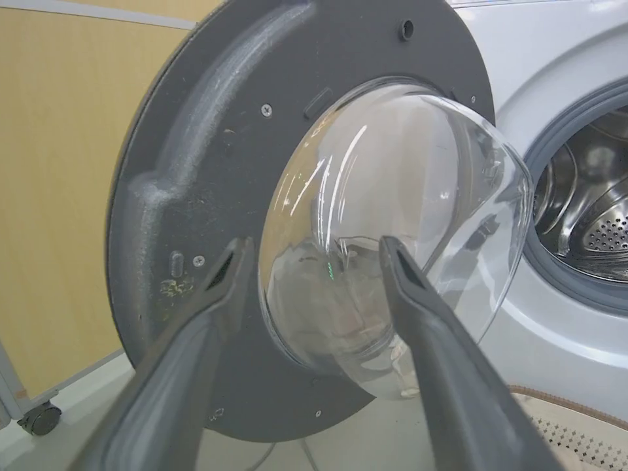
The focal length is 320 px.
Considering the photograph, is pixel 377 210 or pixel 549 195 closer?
pixel 377 210

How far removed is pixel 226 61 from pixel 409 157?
5.56 inches

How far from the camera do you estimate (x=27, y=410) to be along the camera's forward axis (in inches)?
23.63

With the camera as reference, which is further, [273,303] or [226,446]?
[226,446]

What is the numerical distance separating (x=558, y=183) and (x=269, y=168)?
81.5cm

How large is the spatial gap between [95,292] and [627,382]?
95.5cm

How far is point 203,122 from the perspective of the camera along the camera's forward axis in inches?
7.37

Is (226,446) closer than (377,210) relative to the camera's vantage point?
No

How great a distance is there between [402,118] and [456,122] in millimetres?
52

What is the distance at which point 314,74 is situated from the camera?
0.219 meters

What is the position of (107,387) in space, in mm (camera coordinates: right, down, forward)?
(-467, 345, 728)

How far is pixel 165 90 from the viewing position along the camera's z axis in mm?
184

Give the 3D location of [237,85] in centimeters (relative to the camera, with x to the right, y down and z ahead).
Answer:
(-4.6, -9.0, 19.1)

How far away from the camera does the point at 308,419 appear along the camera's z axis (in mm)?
328

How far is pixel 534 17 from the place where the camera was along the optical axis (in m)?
0.379

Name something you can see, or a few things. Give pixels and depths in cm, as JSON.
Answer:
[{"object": "door", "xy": [193, 169], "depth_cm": 19.0}]

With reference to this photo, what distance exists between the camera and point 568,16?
0.362m

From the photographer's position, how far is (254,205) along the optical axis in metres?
0.221
